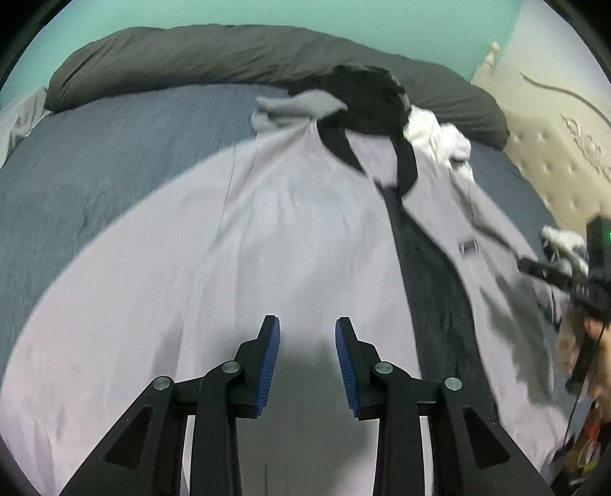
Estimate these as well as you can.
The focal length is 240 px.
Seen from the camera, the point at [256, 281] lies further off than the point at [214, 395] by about 13.8cm.
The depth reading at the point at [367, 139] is 34.0cm.
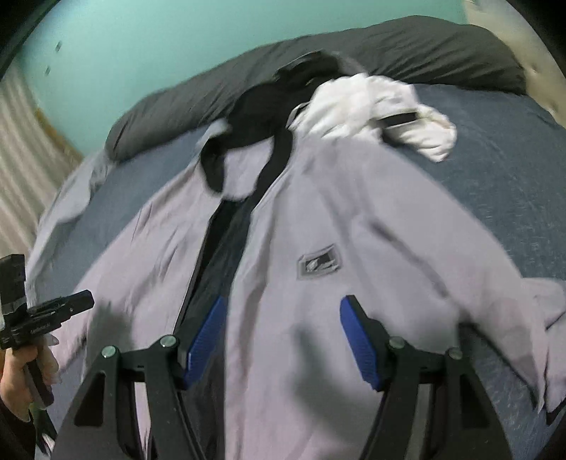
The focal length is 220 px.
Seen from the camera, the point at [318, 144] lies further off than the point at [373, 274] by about 12.0cm.
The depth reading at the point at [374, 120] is 25.5cm.
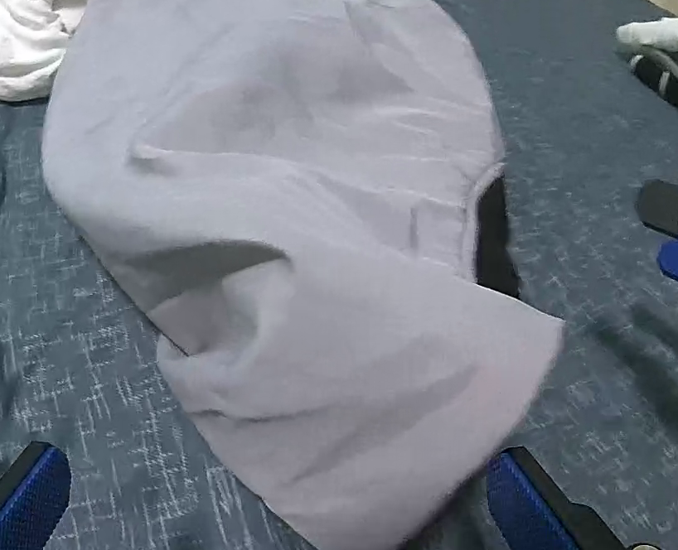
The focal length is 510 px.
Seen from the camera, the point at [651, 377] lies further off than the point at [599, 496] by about 4.2cm.
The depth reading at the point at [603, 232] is 28.8cm.
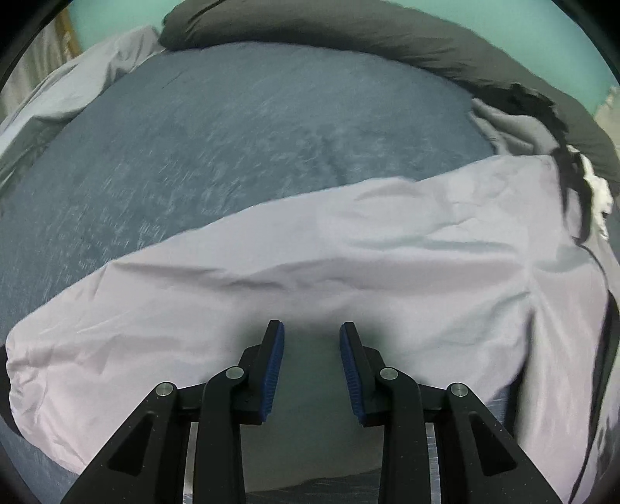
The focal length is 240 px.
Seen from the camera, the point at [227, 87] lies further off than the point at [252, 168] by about 8.2cm.
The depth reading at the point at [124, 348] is 10.2cm.
